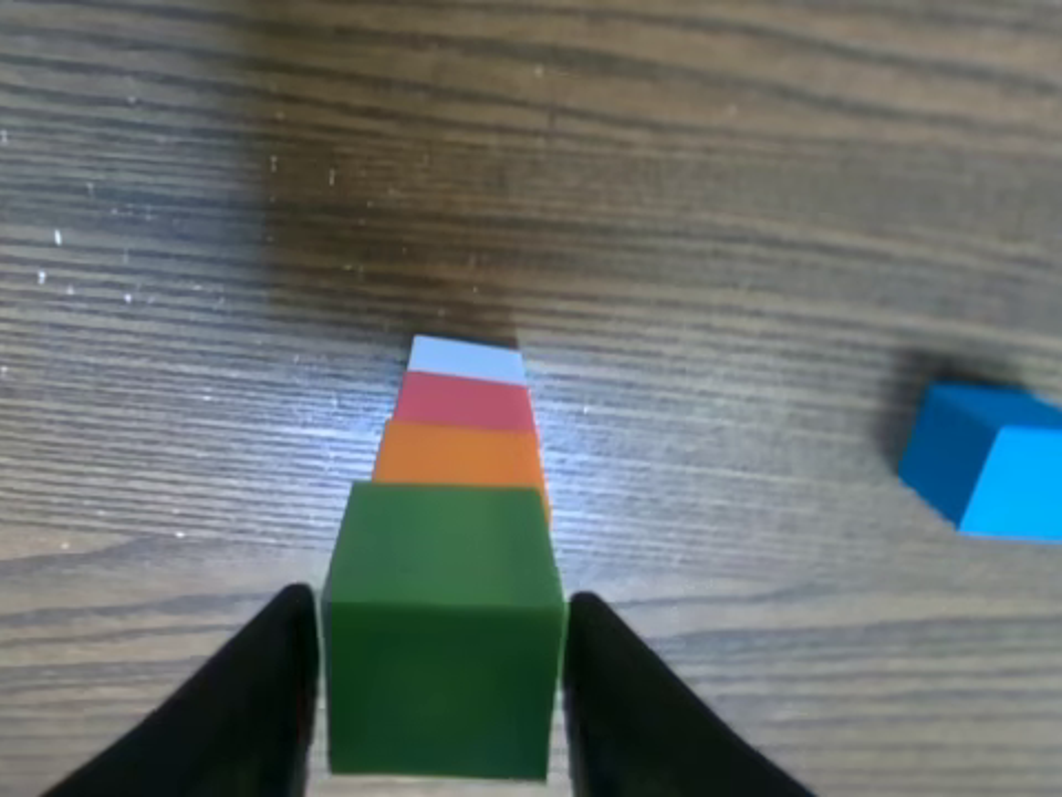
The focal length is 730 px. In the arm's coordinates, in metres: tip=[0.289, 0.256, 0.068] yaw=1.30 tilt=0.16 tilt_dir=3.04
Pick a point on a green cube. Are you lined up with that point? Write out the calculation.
Green cube: pixel (443, 632)
Where the gripper would land: (437, 628)
Error right in the picture ≈ 0.001 m
Error up in the picture ≈ 0.011 m
Picture right, in the arm's axes = (cos(yaw), sin(yaw)) = (cos(1.30), sin(1.30)) = (0.267, 0.964)
Picture up, in the arm's axes = (-sin(yaw), cos(yaw)) = (-0.964, 0.267)
Move = error right × picture right + error up × picture up = 0.001 × (0.267, 0.964) + 0.011 × (-0.964, 0.267) = (-0.010, 0.004) m
New position = tip + move = (0.289, 0.256) + (-0.010, 0.004) = (0.279, 0.260) m
Distance to move = √((-0.010)² + 0.004²) = 0.011 m
Lined up (within 0.02 m)? 0.011 < 0.02, so yes
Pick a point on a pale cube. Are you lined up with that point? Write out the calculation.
Pale cube: pixel (465, 357)
Where the gripper would land: (437, 628)
Error right in the picture ≈ 0.003 m
Error up in the picture ≈ 0.018 m
Picture right, in the arm's axes = (cos(yaw), sin(yaw)) = (cos(1.30), sin(1.30)) = (0.267, 0.964)
Picture up, in the arm's axes = (-sin(yaw), cos(yaw)) = (-0.964, 0.267)
Move = error right × picture right + error up × picture up = 0.003 × (0.267, 0.964) + 0.018 × (-0.964, 0.267) = (-0.017, 0.008) m
New position = tip + move = (0.289, 0.256) + (-0.017, 0.008) = (0.272, 0.264) m
Distance to move = √((-0.017)² + 0.008²) = 0.019 m
Lined up (within 0.02 m)? 0.019 < 0.02, so yes
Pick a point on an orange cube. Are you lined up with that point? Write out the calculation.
Orange cube: pixel (465, 457)
Where the gripper would land: (437, 628)
Error right in the picture ≈ 0.003 m
Error up in the picture ≈ 0.015 m
Picture right, in the arm's axes = (cos(yaw), sin(yaw)) = (cos(1.30), sin(1.30)) = (0.267, 0.964)
Picture up, in the arm's axes = (-sin(yaw), cos(yaw)) = (-0.964, 0.267)
Move = error right × picture right + error up × picture up = 0.003 × (0.267, 0.964) + 0.015 × (-0.964, 0.267) = (-0.014, 0.007) m
New position = tip + move = (0.289, 0.256) + (-0.014, 0.007) = (0.275, 0.263) m
Distance to move = √((-0.014)² + 0.007²) = 0.016 m
Lined up (within 0.02 m)? 0.016 < 0.02, so yes
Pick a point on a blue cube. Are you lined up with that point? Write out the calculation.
Blue cube: pixel (1010, 461)
Where the gripper would land: (437, 628)
Error right in the picture ≈ 0.119 m
Error up in the picture ≈ 0.002 m
Picture right, in the arm's axes = (cos(yaw), sin(yaw)) = (cos(1.30), sin(1.30)) = (0.267, 0.964)
Picture up, in the arm's axes = (-sin(yaw), cos(yaw)) = (-0.964, 0.267)
Move = error right × picture right + error up × picture up = 0.119 × (0.267, 0.964) + 0.002 × (-0.964, 0.267) = (0.030, 0.115) m
New position = tip + move = (0.289, 0.256) + (0.030, 0.115) = (0.319, 0.371) m
Distance to move = √(0.030² + 0.115²) = 0.119 m
Lined up (within 0.02 m)? 0.119 ≥ 0.02, so no
